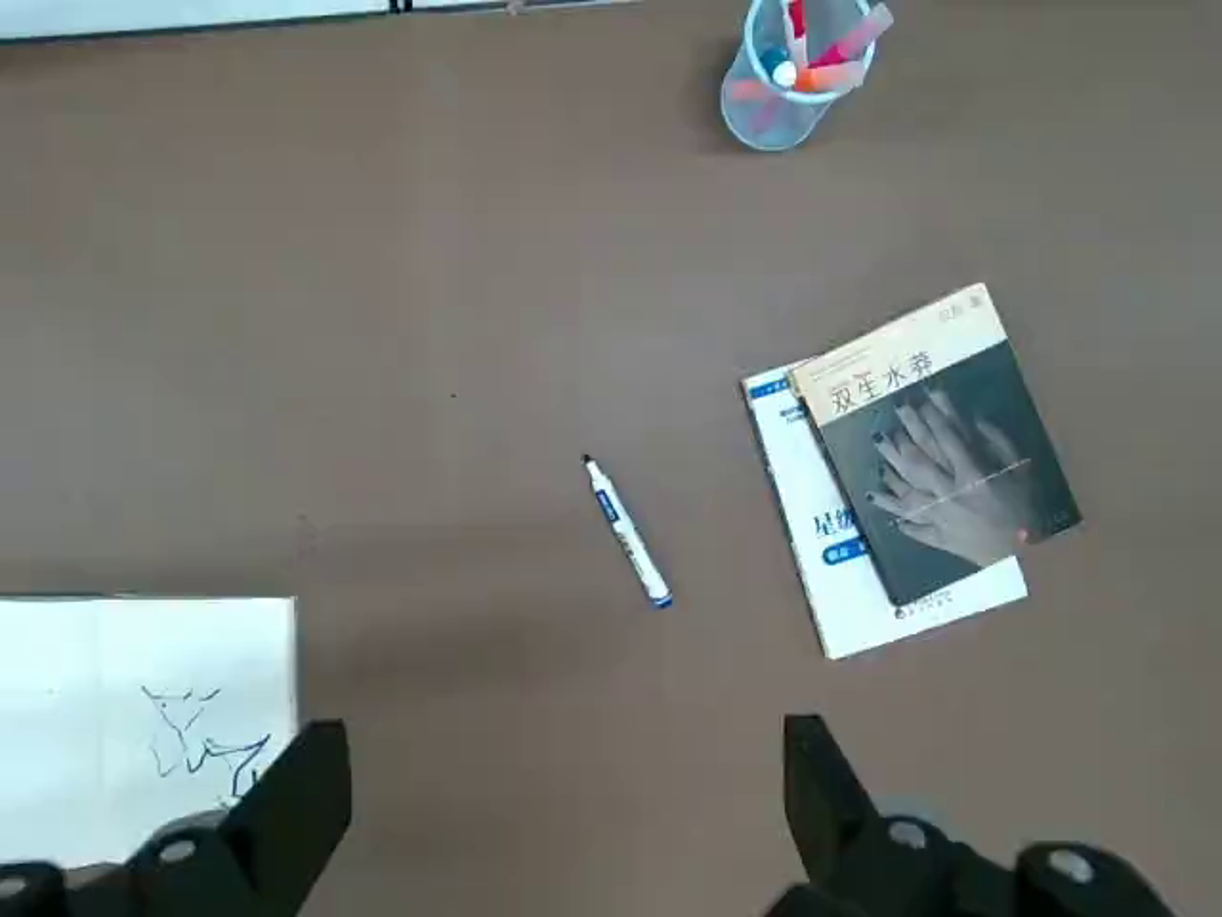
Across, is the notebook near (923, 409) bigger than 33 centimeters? No.
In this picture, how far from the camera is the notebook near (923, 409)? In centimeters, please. Approximately 58.0 centimeters.
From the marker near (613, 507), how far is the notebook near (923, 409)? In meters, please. Approximately 0.255 meters.
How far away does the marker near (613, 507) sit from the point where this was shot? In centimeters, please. Approximately 58.8 centimeters.
